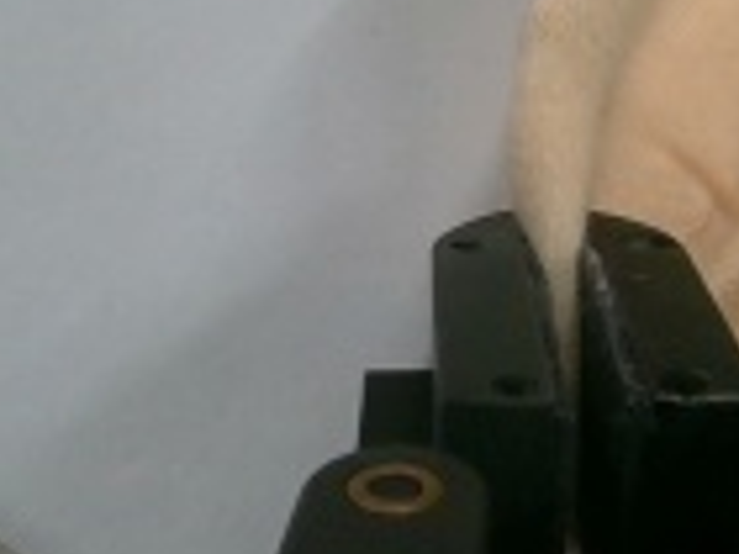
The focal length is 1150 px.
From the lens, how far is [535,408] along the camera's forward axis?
0.250ft

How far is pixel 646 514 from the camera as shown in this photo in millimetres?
74

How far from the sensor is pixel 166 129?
0.114 metres

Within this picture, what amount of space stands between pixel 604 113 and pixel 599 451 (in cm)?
4.0

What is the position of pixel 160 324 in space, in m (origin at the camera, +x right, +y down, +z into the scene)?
(-0.019, 0.004, 0.107)

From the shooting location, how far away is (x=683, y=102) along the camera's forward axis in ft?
0.364

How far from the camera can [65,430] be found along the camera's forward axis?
0.335 ft

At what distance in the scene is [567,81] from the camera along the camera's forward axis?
11.0 centimetres

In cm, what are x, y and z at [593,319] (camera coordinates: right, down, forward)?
(1.8, 0.3, 8.8)

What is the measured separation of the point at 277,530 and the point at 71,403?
0.021 m

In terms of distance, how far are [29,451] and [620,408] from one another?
2.08 inches

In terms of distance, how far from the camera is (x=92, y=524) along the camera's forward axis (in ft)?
0.327

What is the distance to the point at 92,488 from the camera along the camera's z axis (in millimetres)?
101

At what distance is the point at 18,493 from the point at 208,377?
0.75 inches

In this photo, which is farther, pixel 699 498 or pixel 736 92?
pixel 736 92

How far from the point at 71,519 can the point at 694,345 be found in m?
0.055

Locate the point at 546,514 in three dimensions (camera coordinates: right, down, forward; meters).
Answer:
(0.012, 0.016, 0.078)

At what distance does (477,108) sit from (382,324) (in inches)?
0.94

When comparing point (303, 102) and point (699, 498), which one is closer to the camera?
point (699, 498)

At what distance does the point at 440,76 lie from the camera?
12.2cm
